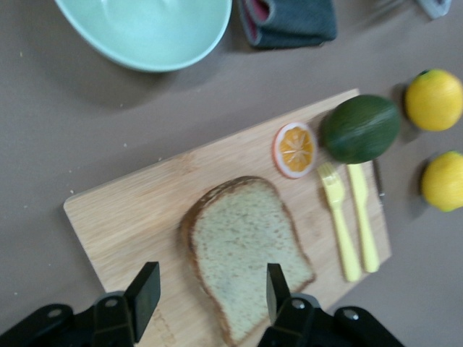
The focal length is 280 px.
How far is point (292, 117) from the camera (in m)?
0.295
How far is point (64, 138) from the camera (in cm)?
21.4
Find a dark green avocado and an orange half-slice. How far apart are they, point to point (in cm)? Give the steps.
Dark green avocado: at (361, 129), depth ≈ 26.5 cm
Orange half-slice: at (296, 150), depth ≈ 29.3 cm
Difference across the image ≈ 5.9 cm
Depth difference = 29.3 - 26.5 = 2.8 cm
Total distance = √(difference across the image² + depth difference²) = √(5.9² + 2.8²) = 6.5 cm
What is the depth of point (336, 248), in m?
0.337
